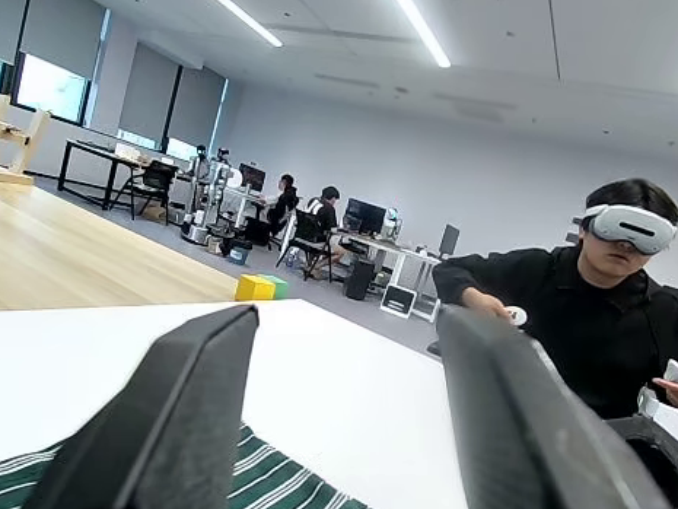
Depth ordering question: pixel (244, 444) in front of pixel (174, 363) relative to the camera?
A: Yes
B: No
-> B
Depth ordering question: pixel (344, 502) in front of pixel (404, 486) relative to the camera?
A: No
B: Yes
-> B
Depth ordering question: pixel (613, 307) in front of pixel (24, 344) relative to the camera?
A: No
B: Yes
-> A
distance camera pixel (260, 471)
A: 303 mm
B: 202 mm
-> A
